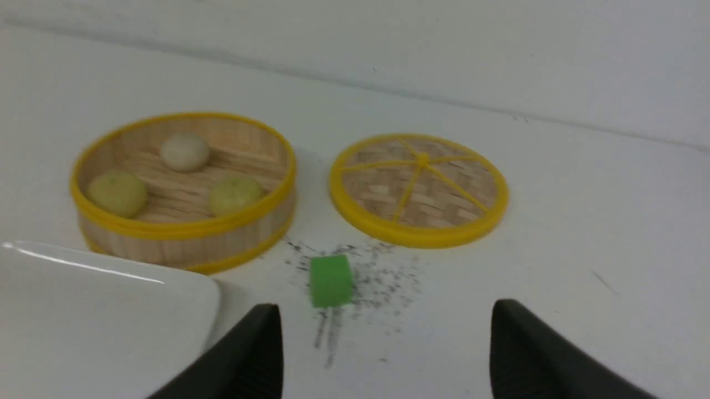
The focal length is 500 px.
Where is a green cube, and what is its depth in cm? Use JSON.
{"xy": [331, 276], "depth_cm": 45.5}
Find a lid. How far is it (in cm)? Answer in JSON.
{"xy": [420, 192], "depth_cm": 57.1}
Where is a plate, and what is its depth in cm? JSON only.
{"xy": [107, 316], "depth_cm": 43.7}
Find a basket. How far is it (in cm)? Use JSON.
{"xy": [173, 237], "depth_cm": 45.3}
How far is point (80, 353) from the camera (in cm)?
40.8
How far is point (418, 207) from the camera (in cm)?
55.7
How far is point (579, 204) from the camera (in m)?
0.623
